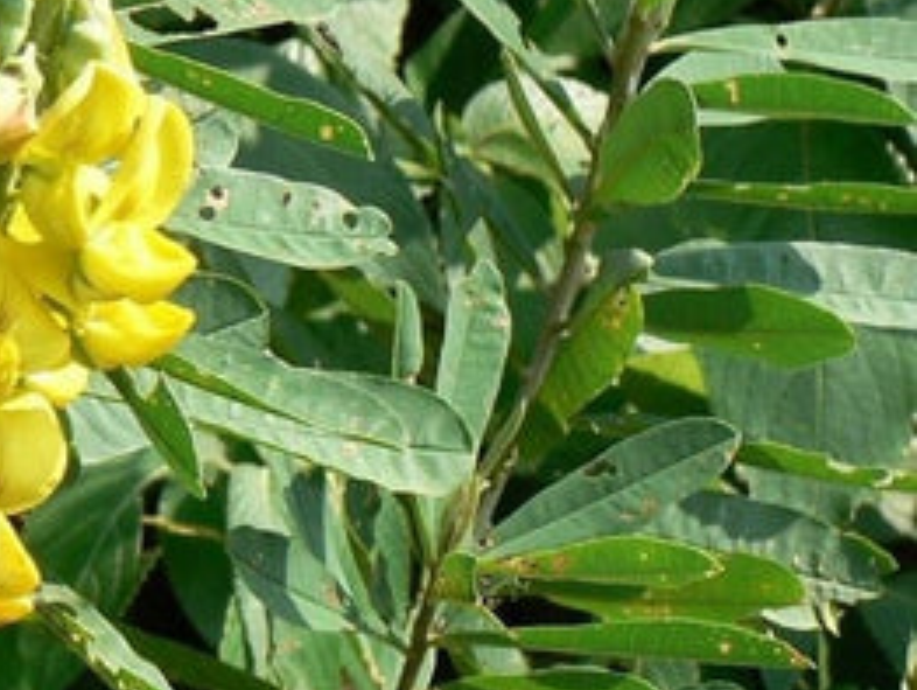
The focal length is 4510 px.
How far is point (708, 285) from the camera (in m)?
0.71
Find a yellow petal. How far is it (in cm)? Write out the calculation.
Pixel: (131, 330)
Edges: (75, 334), (194, 320)
Span in pixels = sqrt((194 - 75)^2 + (334 - 320)^2) = 120 px
True span ≈ 1.4 cm
Depth = focal length * true span / span in pixels = 4510 * 1.4 / 120 = 52.6 cm
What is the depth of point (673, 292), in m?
0.72
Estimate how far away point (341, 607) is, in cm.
69.0
